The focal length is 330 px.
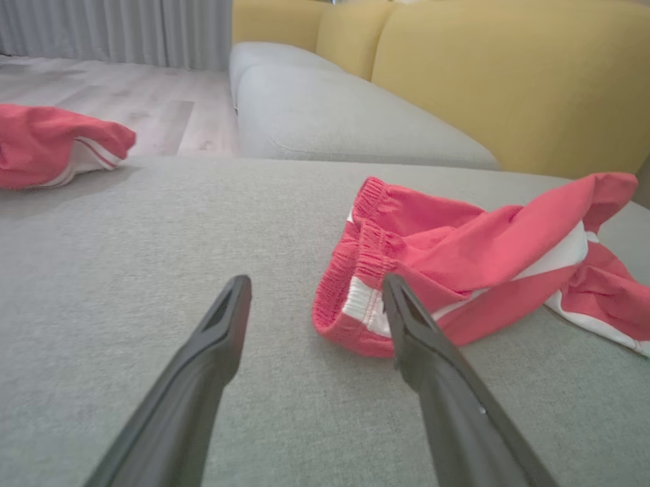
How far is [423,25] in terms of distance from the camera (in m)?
1.191

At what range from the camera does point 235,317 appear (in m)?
0.088

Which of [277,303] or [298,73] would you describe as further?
[298,73]

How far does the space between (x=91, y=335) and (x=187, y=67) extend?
375.9 centimetres

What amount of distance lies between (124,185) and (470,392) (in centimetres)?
35.2

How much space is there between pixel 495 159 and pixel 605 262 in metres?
0.590

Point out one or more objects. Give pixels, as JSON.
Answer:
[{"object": "elastic waistband", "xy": [356, 270]}]

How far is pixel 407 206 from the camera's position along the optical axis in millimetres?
270

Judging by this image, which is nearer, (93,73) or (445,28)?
(445,28)

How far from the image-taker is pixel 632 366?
22.7 centimetres

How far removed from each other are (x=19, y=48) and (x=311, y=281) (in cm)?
420.9

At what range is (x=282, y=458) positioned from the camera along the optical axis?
14.9cm

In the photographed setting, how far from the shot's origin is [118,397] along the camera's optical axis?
0.156m

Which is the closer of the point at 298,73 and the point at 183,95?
the point at 298,73

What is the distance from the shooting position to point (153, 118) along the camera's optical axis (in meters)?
1.750

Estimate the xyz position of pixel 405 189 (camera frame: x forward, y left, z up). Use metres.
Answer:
(0.271, -0.065, 0.044)

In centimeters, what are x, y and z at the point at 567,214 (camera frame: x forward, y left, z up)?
(24.2, -17.6, 2.1)

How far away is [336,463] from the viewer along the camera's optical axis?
152 millimetres
